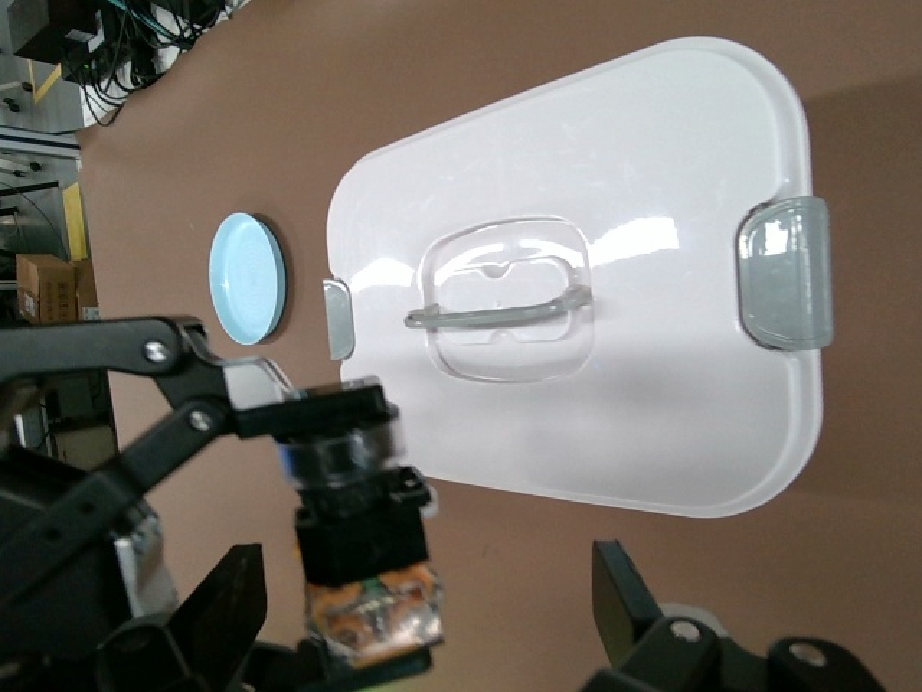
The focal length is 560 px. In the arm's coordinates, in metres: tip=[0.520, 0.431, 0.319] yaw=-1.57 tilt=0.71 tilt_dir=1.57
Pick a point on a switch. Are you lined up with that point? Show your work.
Switch: pixel (360, 541)
Where the gripper would land, going straight down: (427, 551)
Gap right in the image: about -0.001 m
Gap up in the image: about 0.011 m
Image right, in the arm's axes = (cos(yaw), sin(yaw)) = (cos(-1.57), sin(-1.57)) = (0.001, -1.000)
Image up, in the arm's axes = (-sin(yaw), cos(yaw)) = (1.000, 0.001)
Move = gap right * image right + gap up * image up = -0.001 * (0.001, -1.000) + 0.011 * (1.000, 0.001) = (0.011, 0.001) m
New position = tip + move = (0.520, 0.431) + (0.011, 0.001) = (0.531, 0.432) m
Distance to move = sqrt(0.011^2 + 0.001^2) = 0.011 m
Lined up (within 0.02 m)? 0.011 < 0.02, so yes
